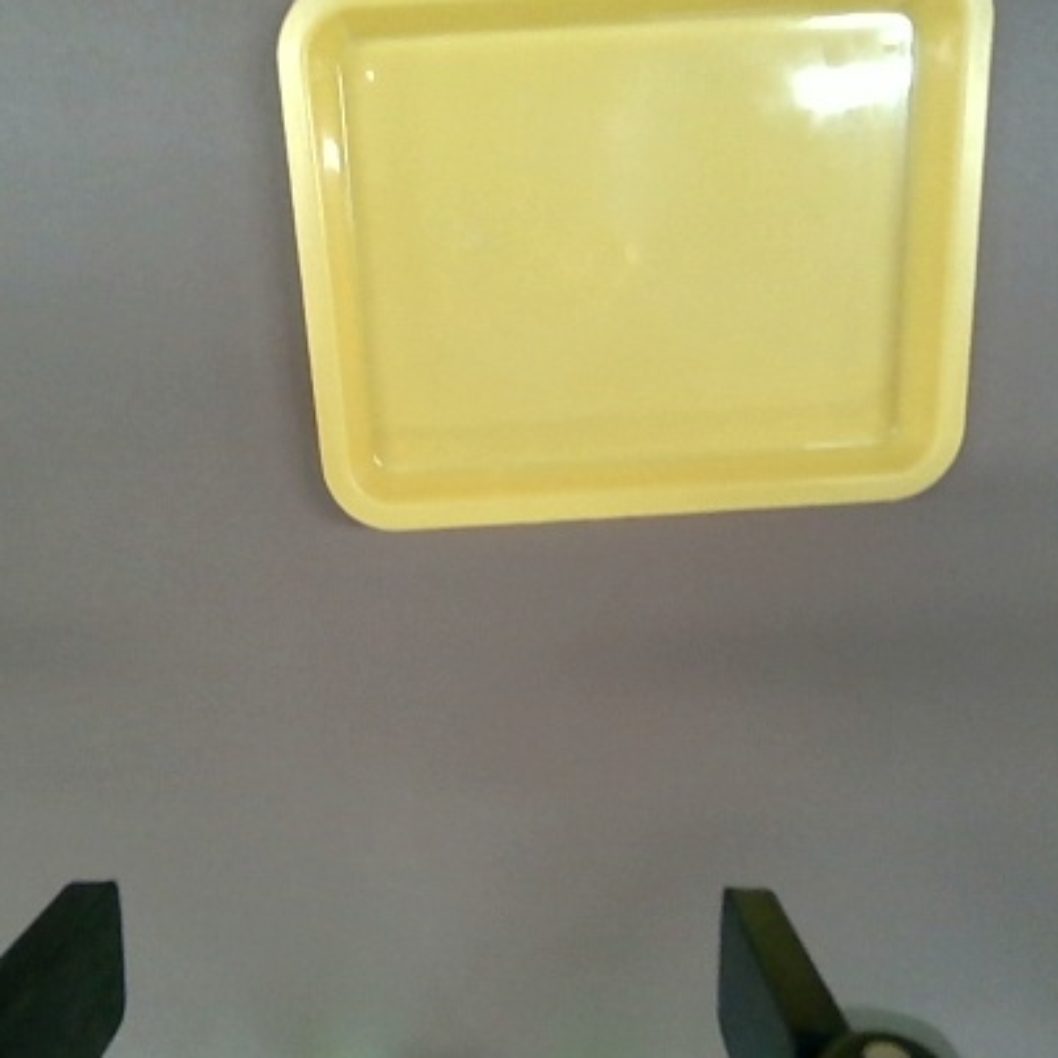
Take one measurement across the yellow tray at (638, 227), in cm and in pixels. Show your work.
Real span ≈ 33.3 cm
Edges: (299, 256), (979, 214)
Span in pixels = √((979 - 299)² + (256 - 214)²) = 681 px
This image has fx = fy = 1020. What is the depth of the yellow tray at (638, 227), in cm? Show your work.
Depth = focal length · real span / span in pixels = 1020 · 33.3 / 681 = 49.9 cm
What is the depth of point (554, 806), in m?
0.612
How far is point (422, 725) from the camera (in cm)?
59.6
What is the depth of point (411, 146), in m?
0.506
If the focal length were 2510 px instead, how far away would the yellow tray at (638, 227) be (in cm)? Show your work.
Depth = focal length · real span / span in pixels = 2510 · 33.3 / 681 = 122.7 cm
